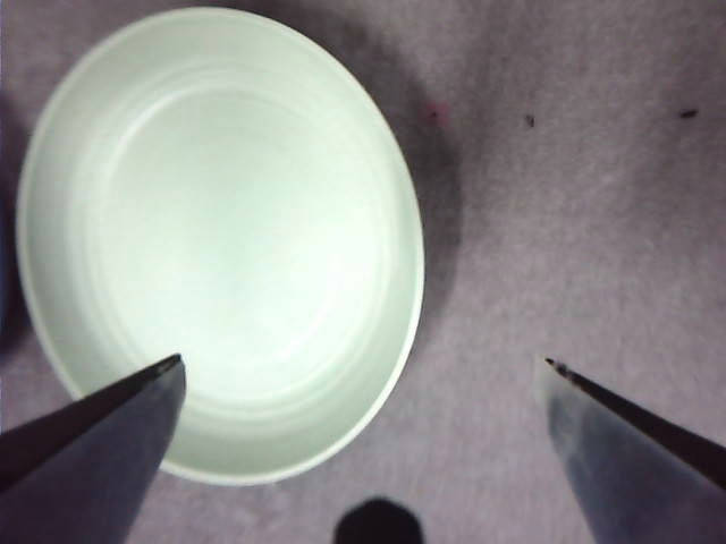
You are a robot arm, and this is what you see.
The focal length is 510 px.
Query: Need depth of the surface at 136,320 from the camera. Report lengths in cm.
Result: 26.5
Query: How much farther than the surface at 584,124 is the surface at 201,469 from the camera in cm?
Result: 4.9
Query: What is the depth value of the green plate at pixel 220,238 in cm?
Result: 24.3
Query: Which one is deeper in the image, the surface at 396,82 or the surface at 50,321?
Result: surface at 50,321
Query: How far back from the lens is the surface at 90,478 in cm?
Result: 9.0
